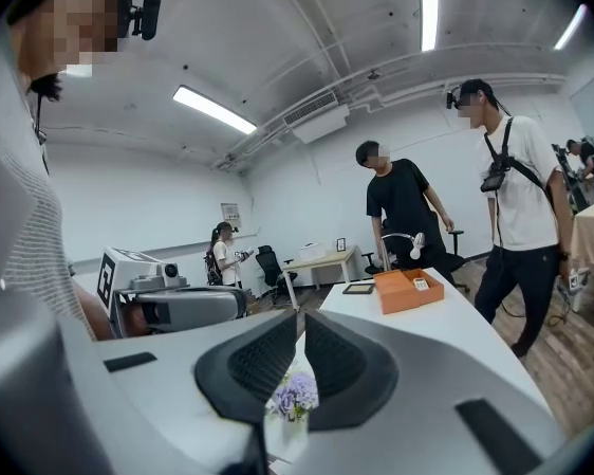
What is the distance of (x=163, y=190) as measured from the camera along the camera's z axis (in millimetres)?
2036

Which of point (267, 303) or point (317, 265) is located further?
point (267, 303)

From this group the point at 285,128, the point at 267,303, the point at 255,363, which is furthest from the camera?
the point at 267,303

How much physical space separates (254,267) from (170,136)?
3.051 metres

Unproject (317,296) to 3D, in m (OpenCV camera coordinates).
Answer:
(0.377, 1.092, 2.797)

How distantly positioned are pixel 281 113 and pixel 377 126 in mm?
1751

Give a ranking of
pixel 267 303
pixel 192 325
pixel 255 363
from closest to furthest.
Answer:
pixel 255 363 → pixel 192 325 → pixel 267 303

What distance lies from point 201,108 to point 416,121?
3328mm

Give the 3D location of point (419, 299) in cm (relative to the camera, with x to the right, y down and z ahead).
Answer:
(43.8, 23.0, 46.5)

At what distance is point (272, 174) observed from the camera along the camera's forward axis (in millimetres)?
3458

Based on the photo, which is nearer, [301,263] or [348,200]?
[301,263]

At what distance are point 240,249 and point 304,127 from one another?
2.721 metres

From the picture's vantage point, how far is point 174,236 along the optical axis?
84.30 inches

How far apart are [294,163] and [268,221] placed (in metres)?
1.437

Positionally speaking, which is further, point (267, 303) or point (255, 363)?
point (267, 303)

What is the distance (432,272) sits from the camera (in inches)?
26.82

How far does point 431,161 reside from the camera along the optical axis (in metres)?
1.967

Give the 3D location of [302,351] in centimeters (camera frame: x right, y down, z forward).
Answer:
(1.8, 36.9, 44.8)

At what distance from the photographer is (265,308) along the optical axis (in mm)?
2844

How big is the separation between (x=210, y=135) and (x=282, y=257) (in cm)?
287.5

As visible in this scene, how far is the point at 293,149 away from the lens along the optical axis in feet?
10.284

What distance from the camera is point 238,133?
2538 mm

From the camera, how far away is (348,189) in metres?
2.741
